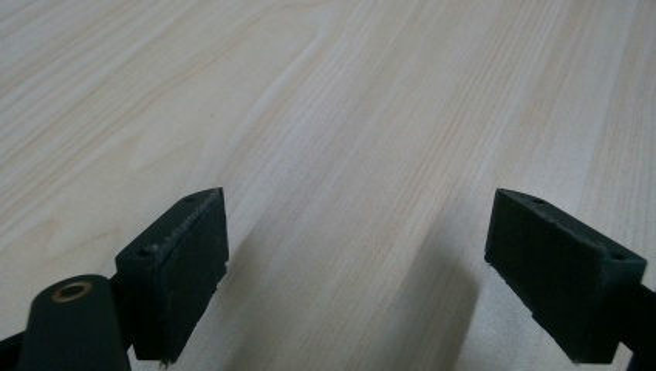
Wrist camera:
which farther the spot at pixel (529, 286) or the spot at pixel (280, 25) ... The spot at pixel (280, 25).
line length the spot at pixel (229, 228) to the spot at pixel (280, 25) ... 10 centimeters.
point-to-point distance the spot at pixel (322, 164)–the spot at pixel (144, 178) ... 6 centimeters.
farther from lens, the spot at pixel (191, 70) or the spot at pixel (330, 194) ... The spot at pixel (191, 70).
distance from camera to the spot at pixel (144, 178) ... 12 centimeters.
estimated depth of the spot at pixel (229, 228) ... 11 centimeters.
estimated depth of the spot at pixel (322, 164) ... 12 centimeters.
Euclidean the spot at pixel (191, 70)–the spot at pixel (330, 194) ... 8 centimeters.
